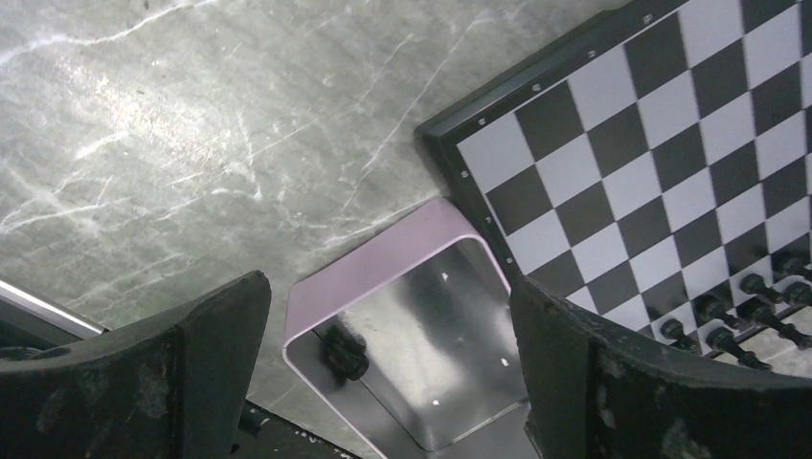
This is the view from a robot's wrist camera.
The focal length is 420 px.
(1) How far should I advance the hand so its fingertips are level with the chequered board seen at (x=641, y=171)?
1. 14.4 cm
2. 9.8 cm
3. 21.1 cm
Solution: 2
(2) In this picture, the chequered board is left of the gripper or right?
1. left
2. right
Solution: 2
